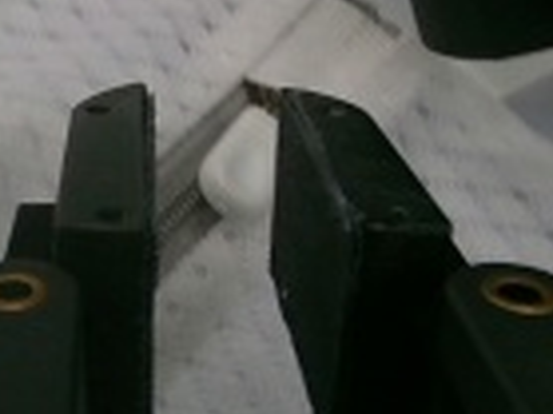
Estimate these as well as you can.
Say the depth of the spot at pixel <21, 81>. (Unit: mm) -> 126
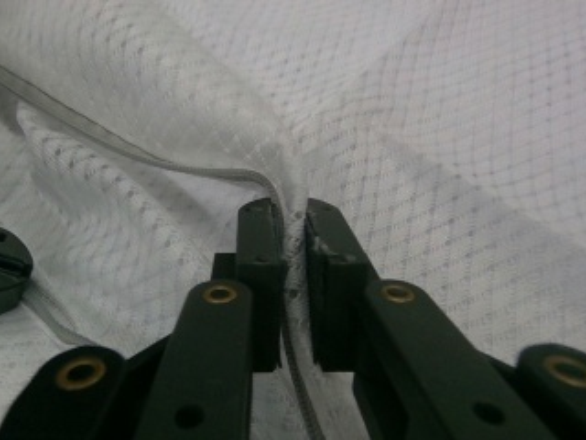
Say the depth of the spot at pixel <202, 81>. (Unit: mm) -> 121
